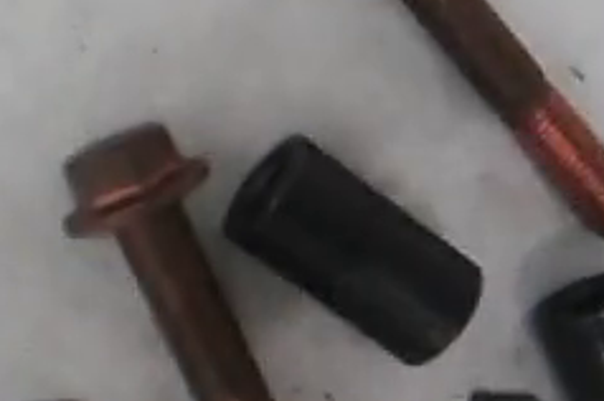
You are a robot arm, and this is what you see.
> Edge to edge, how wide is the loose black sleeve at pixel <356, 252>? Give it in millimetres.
That'd be about 17 mm.
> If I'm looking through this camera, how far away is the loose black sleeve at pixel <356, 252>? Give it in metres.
Estimated at 0.170 m.
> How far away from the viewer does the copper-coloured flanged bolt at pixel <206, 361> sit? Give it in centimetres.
Maybe 16.9 cm.
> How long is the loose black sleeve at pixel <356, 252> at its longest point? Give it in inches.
My estimate is 1.5 in.
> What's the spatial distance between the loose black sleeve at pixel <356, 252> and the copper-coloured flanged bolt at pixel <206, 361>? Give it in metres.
About 0.025 m.
